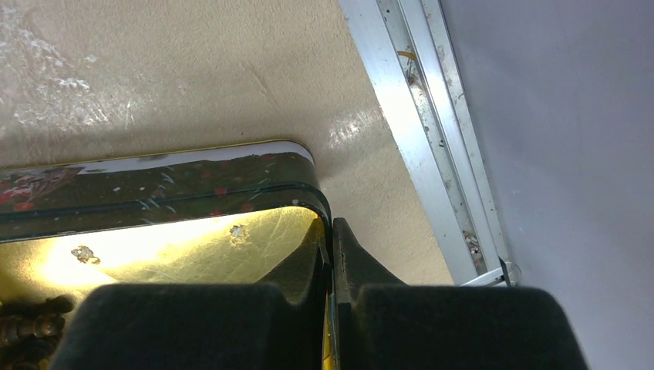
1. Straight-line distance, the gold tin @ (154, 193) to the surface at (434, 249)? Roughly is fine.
approx 16 centimetres
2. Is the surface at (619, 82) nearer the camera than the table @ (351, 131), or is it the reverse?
The surface at (619, 82) is closest.
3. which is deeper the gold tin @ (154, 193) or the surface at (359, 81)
Farther: the surface at (359, 81)
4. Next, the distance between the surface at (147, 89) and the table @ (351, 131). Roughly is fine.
roughly 9 centimetres
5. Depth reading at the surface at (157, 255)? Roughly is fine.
The depth is 17 centimetres.
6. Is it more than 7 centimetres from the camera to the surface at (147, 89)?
Yes.
